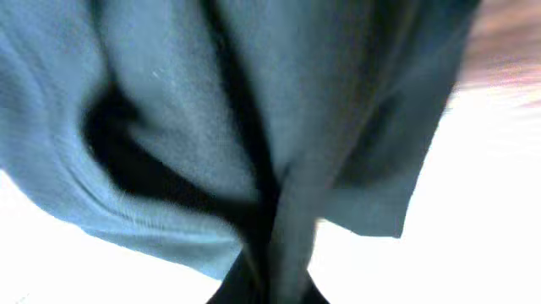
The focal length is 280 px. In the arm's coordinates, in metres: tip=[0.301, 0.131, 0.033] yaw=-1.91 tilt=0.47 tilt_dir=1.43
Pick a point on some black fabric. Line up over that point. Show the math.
Black fabric: at (215, 122)
Spot straight below the gripper: (303, 194)
Error right in the image ≈ -0.044 m
Error up in the image ≈ 0.026 m
Image right, in the arm's axes = (cos(yaw), sin(yaw)) = (cos(-1.91), sin(-1.91)) = (-0.333, -0.943)
Image up, in the arm's axes = (-sin(yaw), cos(yaw)) = (0.943, -0.333)
Move = error right × image right + error up × image up = -0.044 × (-0.333, -0.943) + 0.026 × (0.943, -0.333) = (0.039, 0.033) m
Goal = tip + move = (0.301, 0.131) + (0.039, 0.033) = (0.340, 0.164) m
Distance to move = √(0.039² + 0.033²) = 0.051 m
Lined up before the move (within 0.02 m)? 0.051 ≥ 0.02, so no
